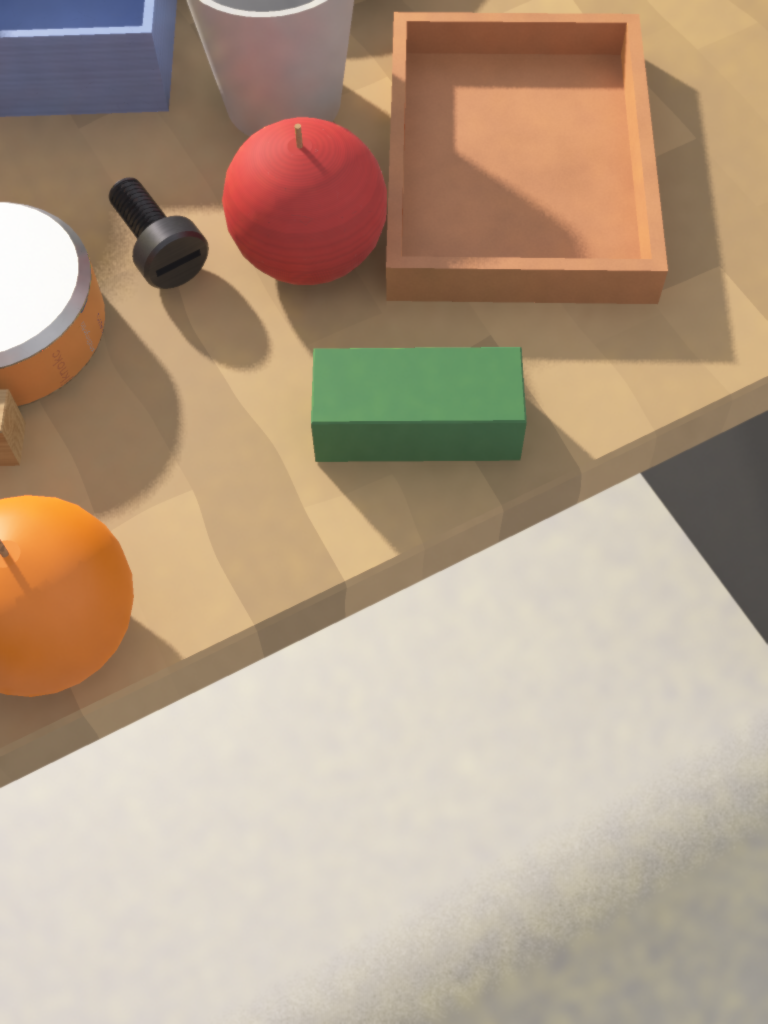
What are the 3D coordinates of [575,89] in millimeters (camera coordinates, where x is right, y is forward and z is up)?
(89, 562, 197)

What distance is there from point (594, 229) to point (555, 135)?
0.06m

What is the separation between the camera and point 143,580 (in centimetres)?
44.7

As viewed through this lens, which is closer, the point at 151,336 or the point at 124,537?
the point at 124,537

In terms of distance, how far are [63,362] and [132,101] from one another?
0.15m

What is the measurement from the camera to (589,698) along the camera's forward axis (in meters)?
1.22

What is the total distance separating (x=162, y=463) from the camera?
1.546 ft

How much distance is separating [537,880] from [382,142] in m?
0.79

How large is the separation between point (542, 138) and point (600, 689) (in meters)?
0.78

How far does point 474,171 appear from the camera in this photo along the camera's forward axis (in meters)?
0.54

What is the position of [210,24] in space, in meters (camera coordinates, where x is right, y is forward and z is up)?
(-0.071, 0.493, 0.199)

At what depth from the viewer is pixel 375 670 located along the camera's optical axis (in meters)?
1.24

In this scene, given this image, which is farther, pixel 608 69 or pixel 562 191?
pixel 608 69

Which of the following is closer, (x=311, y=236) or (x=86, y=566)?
(x=86, y=566)

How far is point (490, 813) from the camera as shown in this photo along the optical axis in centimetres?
116.7

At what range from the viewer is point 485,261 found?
490 millimetres

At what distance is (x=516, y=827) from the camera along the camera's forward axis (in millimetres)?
1160
